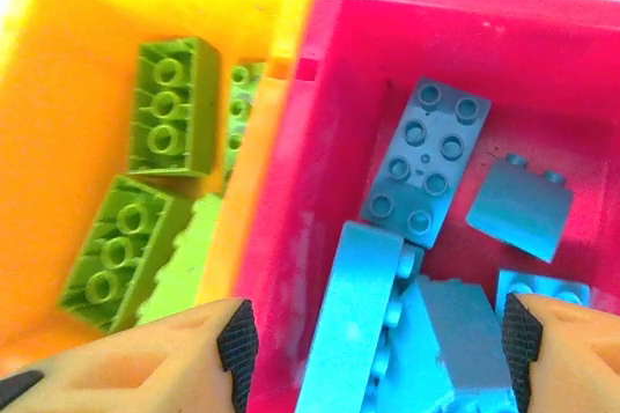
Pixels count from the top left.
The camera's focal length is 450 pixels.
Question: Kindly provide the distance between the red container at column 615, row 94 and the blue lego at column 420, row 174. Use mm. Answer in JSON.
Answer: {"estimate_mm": 76}

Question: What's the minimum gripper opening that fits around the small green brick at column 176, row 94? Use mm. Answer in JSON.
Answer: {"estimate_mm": 38}

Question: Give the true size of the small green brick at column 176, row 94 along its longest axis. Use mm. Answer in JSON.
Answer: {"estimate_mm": 63}

